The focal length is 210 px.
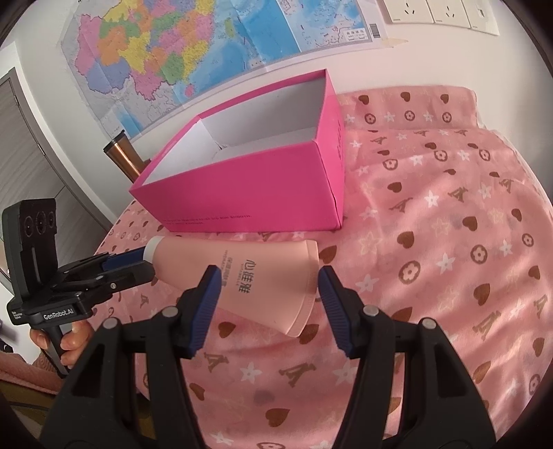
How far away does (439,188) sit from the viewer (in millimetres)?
176

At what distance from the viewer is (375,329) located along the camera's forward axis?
0.062 m

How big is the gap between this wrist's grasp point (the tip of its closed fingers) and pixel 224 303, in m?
0.037

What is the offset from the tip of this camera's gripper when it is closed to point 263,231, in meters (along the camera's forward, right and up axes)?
(0.124, -0.007, 0.018)

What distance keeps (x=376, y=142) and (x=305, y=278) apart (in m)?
0.266

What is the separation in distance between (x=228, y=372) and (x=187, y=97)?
21.29 inches

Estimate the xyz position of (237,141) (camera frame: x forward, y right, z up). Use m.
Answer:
(0.446, -0.067, 0.166)

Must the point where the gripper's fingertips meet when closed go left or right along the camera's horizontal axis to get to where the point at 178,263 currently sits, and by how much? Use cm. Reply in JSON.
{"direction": "left", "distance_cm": 7.4}

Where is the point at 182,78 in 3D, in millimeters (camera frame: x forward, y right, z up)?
(395, -202, 326)

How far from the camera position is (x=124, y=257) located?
18.1cm

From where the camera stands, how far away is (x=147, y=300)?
0.250 meters

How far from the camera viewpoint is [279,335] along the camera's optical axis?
0.519 ft

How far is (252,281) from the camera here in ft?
0.410

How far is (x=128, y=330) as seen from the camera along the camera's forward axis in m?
0.063

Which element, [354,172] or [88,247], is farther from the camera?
[88,247]

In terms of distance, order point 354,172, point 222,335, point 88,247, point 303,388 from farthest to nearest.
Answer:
point 88,247
point 354,172
point 222,335
point 303,388

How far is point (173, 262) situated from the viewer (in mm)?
161

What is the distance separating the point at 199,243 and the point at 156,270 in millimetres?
57

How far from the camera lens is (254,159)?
0.168 meters

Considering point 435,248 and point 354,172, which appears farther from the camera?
point 354,172

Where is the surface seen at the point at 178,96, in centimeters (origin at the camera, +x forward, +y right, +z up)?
(43.7, -22.5, 30.1)

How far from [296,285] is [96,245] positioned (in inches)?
63.75

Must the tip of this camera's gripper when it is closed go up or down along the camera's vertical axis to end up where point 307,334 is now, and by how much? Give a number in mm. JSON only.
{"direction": "down", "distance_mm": 58}

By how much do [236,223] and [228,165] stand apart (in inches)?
3.59

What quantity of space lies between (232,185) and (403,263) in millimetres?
173

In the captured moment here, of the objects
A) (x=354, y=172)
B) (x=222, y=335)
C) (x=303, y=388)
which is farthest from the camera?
(x=354, y=172)

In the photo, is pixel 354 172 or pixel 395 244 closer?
pixel 395 244
